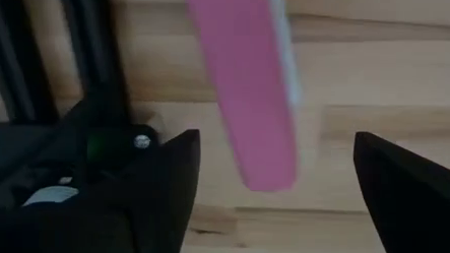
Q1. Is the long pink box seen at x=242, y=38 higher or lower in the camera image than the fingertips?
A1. higher

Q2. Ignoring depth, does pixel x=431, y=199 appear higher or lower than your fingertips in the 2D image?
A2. lower

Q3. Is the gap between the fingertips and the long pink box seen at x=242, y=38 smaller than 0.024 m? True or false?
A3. false

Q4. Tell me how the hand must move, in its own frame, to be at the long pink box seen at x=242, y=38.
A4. 0.014 m left / 0.031 m up / 0.033 m forward

